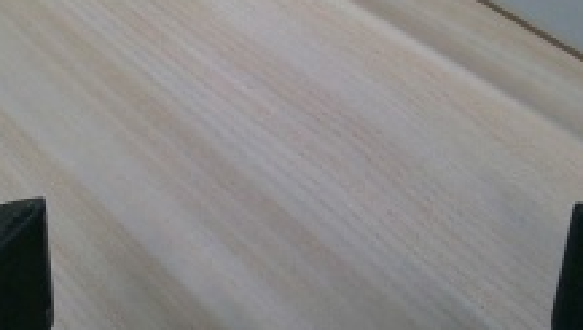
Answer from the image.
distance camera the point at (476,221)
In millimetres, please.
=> 131mm.
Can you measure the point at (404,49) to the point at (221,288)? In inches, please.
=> 3.0in.
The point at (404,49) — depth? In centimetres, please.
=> 15.1cm.
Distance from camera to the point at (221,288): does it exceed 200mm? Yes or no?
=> No.
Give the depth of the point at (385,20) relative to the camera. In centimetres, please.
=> 15.6cm.
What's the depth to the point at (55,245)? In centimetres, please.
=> 12.9cm.
